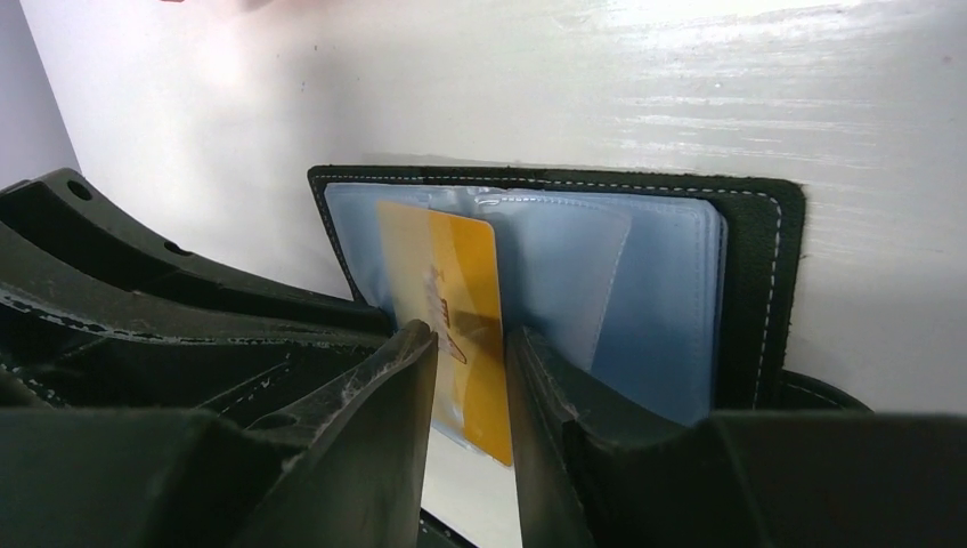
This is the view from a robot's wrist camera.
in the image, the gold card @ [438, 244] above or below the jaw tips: above
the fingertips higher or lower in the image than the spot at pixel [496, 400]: higher
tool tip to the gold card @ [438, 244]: 2.9 cm
